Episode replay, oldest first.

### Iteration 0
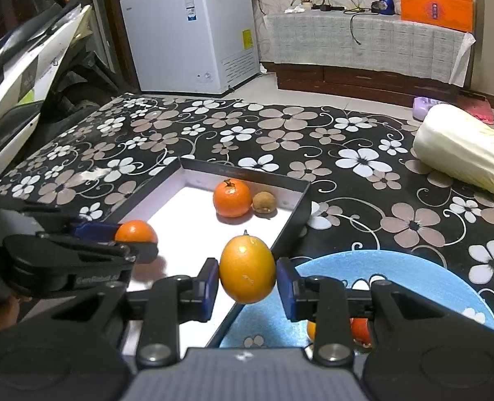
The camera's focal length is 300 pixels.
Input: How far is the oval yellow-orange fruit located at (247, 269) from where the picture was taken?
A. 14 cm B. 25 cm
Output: A.
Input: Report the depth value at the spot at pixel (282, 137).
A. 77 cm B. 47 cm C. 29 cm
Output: B.
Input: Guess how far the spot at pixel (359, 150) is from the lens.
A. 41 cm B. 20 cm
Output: A.
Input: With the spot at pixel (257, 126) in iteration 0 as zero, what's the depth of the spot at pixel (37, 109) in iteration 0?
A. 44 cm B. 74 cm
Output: A.

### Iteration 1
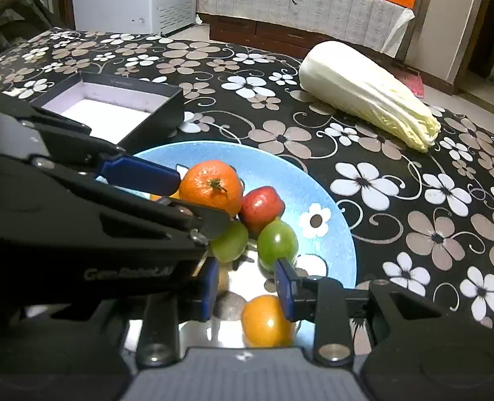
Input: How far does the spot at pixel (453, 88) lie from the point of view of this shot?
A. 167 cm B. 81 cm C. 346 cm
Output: A.
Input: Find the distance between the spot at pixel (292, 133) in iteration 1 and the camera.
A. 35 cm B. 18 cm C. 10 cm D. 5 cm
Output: A.
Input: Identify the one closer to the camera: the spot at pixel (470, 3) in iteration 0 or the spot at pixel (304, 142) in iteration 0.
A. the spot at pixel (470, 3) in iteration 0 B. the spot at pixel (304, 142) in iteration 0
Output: B.
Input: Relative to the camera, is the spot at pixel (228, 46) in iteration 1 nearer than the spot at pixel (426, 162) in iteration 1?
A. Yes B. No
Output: B.
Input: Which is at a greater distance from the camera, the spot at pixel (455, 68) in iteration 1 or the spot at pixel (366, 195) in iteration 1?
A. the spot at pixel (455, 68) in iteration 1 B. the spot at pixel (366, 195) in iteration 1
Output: A.
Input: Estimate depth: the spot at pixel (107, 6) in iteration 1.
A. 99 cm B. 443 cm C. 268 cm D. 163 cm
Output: D.
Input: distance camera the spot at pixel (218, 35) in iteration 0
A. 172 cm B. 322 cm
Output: A.
